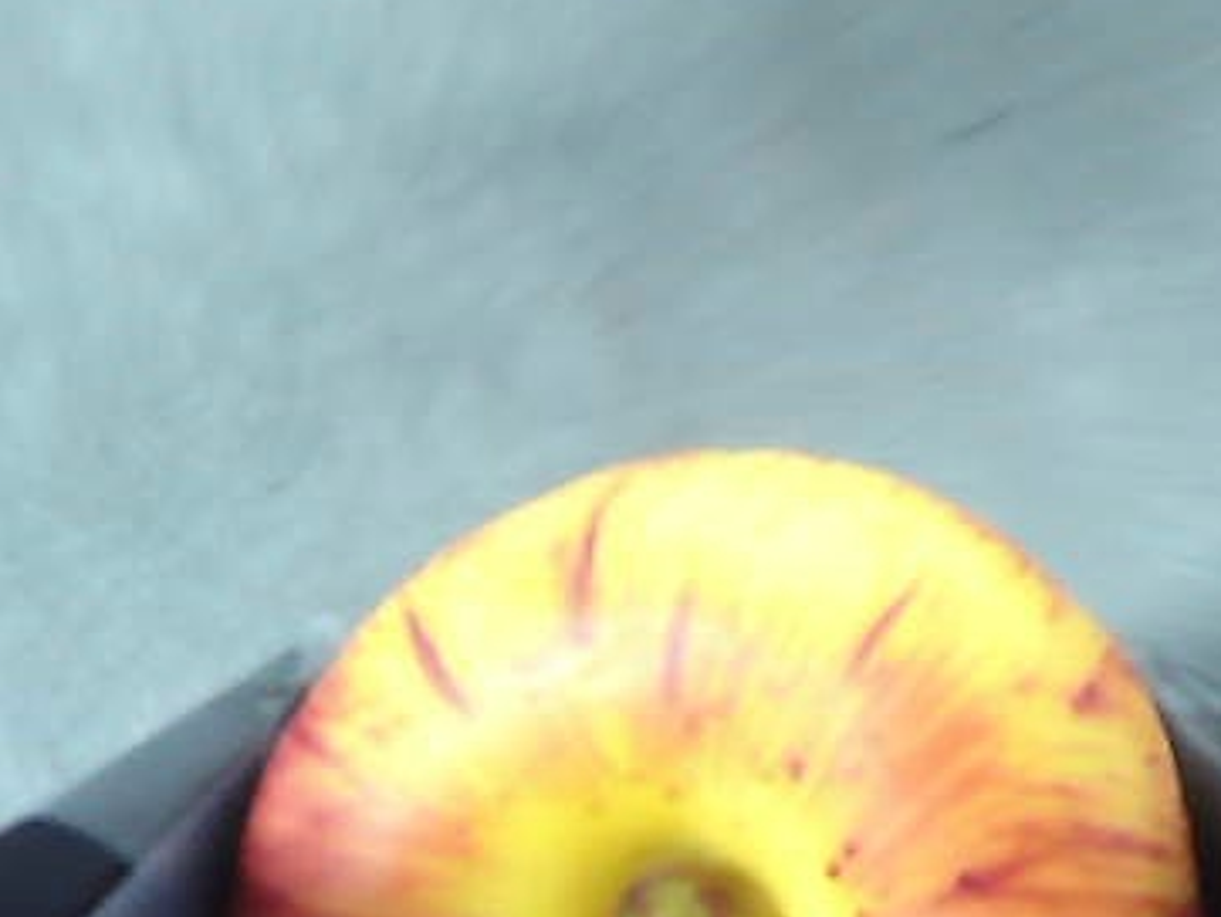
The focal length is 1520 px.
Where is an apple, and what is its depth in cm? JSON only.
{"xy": [735, 763], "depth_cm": 9.2}
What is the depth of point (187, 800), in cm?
9.9
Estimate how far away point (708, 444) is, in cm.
28.6
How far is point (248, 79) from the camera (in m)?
0.319
